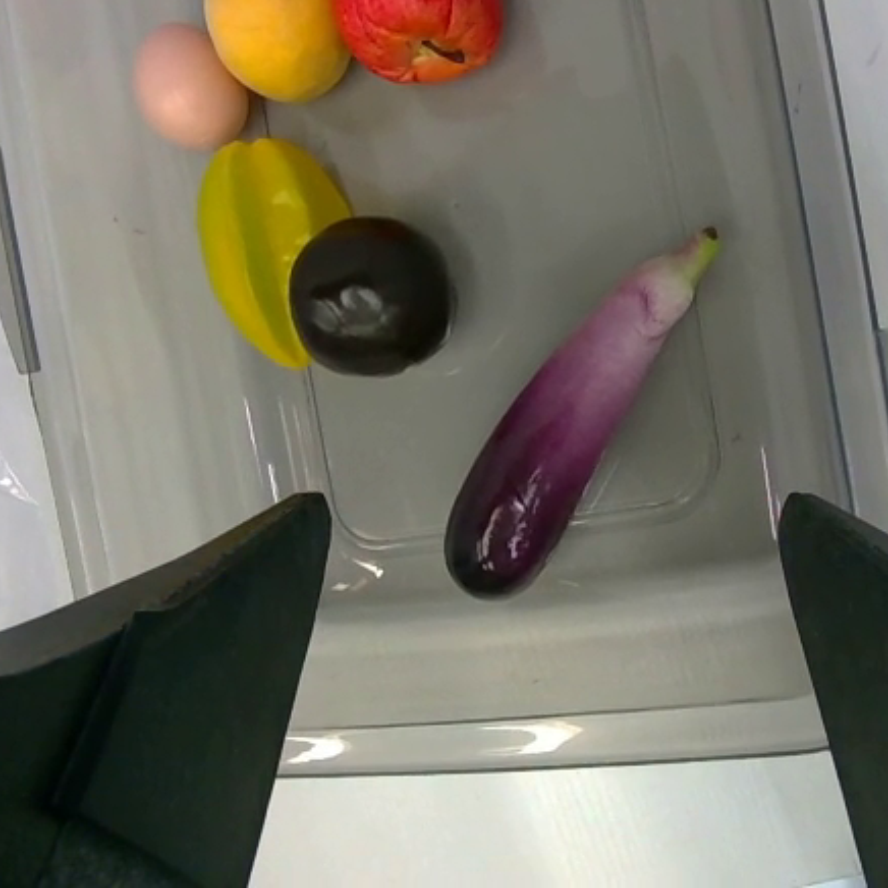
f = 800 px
For reaching the purple eggplant, does the starfruit go up or down in the picture? Answer: down
I need the starfruit at the purple eggplant. Do I move it left or right in the picture? Answer: right
For the dark purple fruit at pixel column 369, row 278 to reach the purple eggplant, which vertical direction in the image does it need to move? Answer: down
Find the dark purple fruit at pixel column 369, row 278 in the image. Is the purple eggplant to the right or left of it? Answer: right
Would the fingertips stop short of being level with the dark purple fruit at pixel column 369, row 278 if the gripper moved 70 millimeters the way it points? Answer: yes
